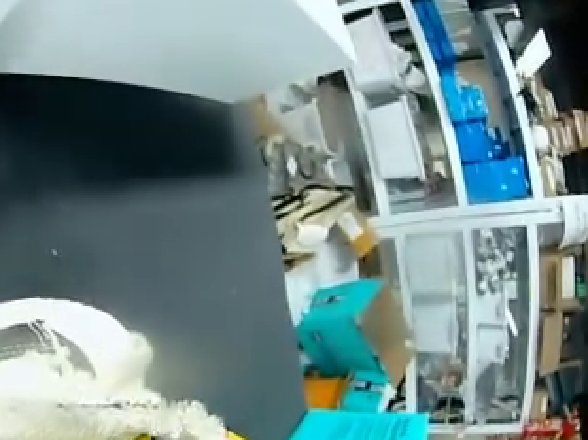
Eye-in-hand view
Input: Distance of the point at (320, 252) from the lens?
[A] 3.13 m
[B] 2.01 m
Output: B
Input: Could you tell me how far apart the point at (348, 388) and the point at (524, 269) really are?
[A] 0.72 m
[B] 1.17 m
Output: B
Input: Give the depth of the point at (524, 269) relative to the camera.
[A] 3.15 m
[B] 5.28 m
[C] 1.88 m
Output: C
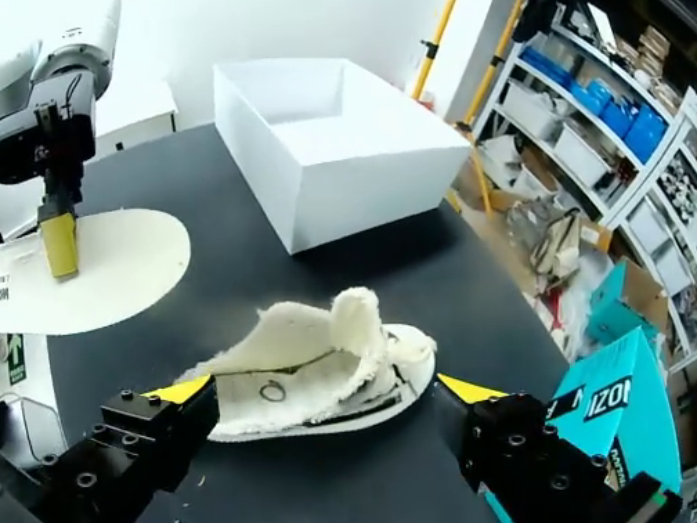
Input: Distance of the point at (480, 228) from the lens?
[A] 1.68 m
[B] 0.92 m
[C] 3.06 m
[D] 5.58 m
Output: A
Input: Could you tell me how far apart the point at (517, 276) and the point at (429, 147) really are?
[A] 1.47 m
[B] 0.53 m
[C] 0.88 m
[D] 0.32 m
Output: A
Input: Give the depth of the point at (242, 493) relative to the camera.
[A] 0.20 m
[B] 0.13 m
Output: A
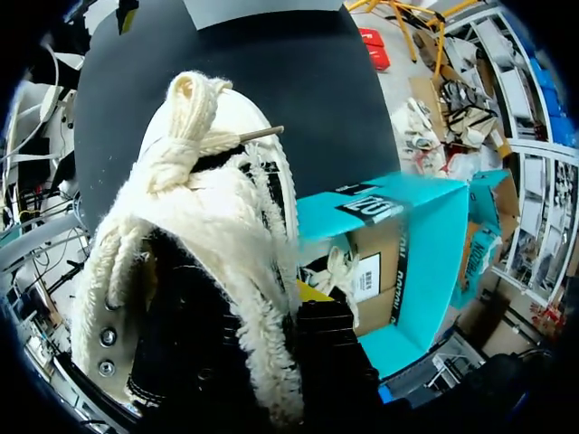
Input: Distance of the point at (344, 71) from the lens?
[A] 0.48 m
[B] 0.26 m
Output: B
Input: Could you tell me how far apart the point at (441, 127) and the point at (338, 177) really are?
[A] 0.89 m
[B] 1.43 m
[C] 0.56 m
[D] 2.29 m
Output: B
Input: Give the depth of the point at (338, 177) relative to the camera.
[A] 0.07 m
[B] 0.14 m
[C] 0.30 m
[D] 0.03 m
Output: C
